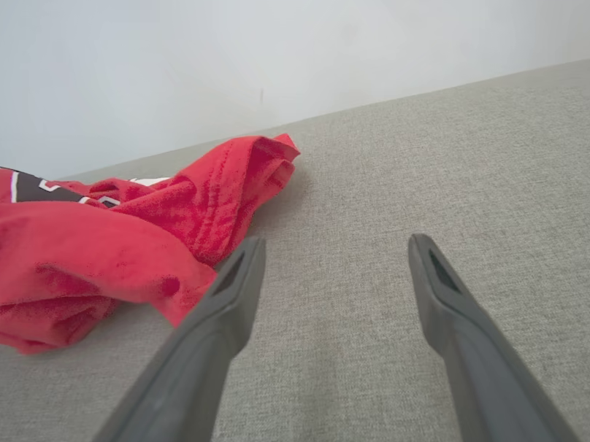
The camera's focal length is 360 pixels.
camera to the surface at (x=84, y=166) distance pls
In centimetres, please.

Approximately 68.3 cm.

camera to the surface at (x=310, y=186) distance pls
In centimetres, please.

Approximately 27.0 cm.

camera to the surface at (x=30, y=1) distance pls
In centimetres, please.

Approximately 54.5 cm.

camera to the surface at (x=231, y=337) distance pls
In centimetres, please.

Approximately 8.7 cm.

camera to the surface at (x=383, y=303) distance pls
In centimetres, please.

Approximately 17.1 cm.

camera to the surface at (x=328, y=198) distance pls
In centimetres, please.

Approximately 25.0 cm.

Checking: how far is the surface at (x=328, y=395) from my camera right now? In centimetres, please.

Roughly 14.9 cm.

